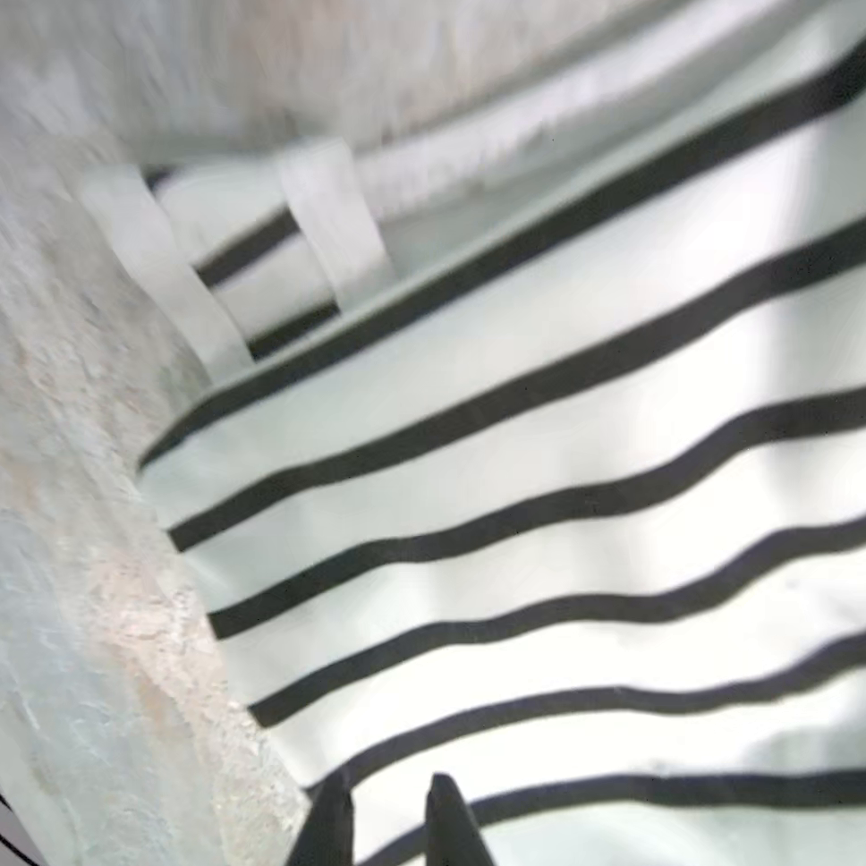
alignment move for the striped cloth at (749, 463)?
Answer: 5.5 cm to the right; 4.5 cm up.
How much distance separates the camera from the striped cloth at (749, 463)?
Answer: 9.2 cm.
